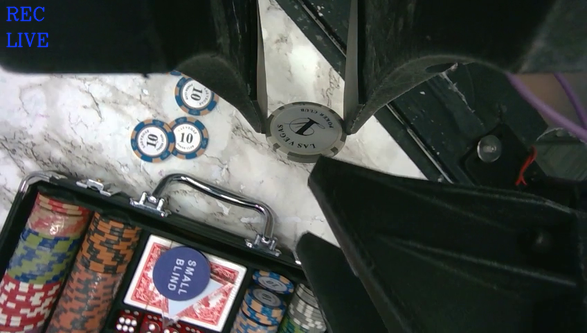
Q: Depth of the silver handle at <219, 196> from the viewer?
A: The picture puts the silver handle at <219, 196> at a depth of 11.2 inches.
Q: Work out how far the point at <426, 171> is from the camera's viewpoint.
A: Relative to the camera, the point at <426, 171> sits at a depth of 12.9 inches.
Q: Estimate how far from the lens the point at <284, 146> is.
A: In this image, the depth of the point at <284, 146> is roughly 5.4 inches.
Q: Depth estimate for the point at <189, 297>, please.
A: The distance from the camera to the point at <189, 297> comes out to 10.2 inches.
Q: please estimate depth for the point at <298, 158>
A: Seen from the camera, the point at <298, 158> lies at a depth of 5.3 inches.
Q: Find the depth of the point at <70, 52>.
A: The z-distance from the camera to the point at <70, 52> is 1.3 inches.
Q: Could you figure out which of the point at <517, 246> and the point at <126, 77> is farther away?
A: Comparing the point at <126, 77> and the point at <517, 246>, the more distant object is the point at <126, 77>.
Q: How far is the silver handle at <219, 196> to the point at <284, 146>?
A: The Euclidean distance from the silver handle at <219, 196> to the point at <284, 146> measures 6.5 inches.
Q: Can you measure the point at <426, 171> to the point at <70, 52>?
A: As the crow flies, the point at <426, 171> to the point at <70, 52> is 13.5 inches.
